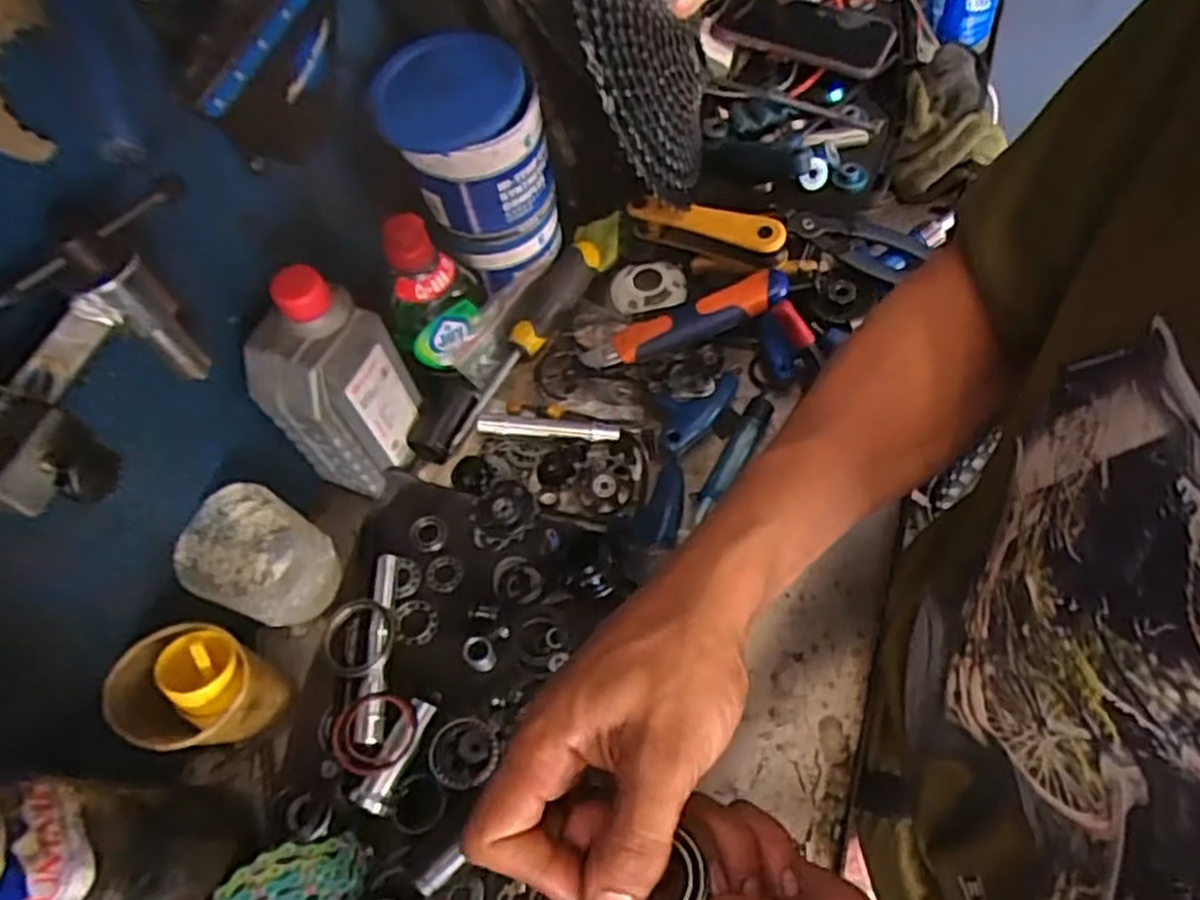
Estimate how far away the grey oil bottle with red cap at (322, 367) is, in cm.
51.2
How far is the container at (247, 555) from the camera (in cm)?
50.2
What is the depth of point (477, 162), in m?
0.519
